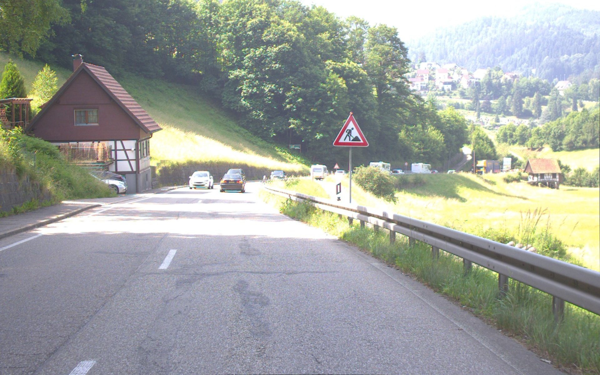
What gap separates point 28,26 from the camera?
117 ft

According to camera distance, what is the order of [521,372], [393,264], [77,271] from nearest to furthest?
[521,372], [77,271], [393,264]

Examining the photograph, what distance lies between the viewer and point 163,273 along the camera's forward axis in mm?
15413

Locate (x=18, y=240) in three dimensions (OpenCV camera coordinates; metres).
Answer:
(-5.84, 1.17, 22.40)

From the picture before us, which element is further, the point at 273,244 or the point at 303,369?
the point at 273,244

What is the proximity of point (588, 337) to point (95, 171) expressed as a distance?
51.6m

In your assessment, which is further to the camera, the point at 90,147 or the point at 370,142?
the point at 90,147

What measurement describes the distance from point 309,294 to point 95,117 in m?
58.6

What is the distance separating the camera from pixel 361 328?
10318mm

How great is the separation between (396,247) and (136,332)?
9.10 meters

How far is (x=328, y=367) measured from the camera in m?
8.23

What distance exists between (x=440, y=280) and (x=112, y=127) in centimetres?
5785

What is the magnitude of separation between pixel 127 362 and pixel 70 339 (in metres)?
1.27

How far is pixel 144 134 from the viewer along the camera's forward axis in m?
69.9

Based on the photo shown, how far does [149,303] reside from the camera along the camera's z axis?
12107mm

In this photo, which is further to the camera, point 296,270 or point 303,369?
point 296,270

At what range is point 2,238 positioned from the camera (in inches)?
880

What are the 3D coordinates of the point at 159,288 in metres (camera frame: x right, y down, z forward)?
(-1.74, 1.32, 13.53)

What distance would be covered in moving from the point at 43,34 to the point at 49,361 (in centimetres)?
2889

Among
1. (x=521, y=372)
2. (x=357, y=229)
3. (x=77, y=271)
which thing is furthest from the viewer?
(x=357, y=229)

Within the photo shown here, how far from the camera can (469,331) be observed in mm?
10169

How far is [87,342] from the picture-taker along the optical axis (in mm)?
9396

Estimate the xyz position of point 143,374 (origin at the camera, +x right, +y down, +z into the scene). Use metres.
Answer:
(-1.14, 1.40, 7.93)
